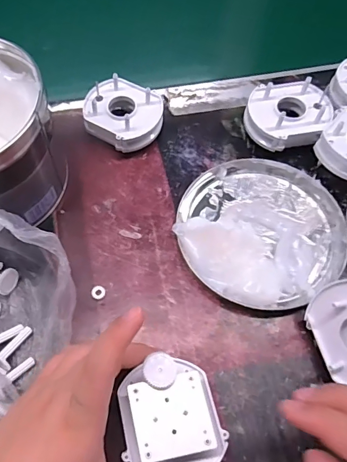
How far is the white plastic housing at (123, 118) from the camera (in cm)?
37.8
